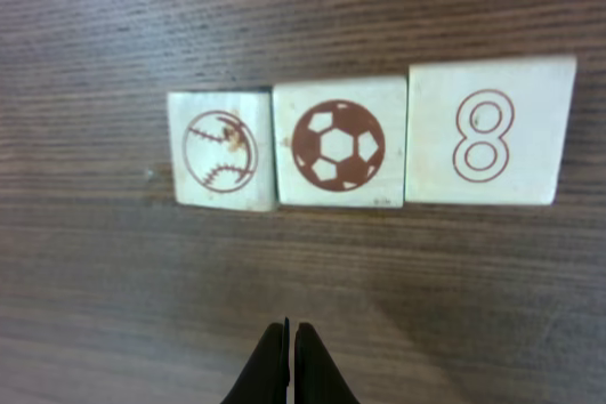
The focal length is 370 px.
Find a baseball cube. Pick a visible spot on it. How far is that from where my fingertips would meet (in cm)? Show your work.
Where the fingertips would meet: pixel (290, 340), depth ≈ 9.5 cm
Baseball cube: pixel (221, 138), depth ≈ 9.2 cm
Ahead = object depth - fingertip depth = 9.2 - 9.5 = -0.3 cm
Right of the fingertips ≈ -1.7 cm
Down from the fingertips ≈ -5.1 cm
Total distance = √(ahead² + right² + down²) = √((-0.3)² + (-1.7)² + (-5.1)²) = 5.4 cm
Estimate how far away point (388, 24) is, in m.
0.101
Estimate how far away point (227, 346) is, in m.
0.152
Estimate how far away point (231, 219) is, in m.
0.134
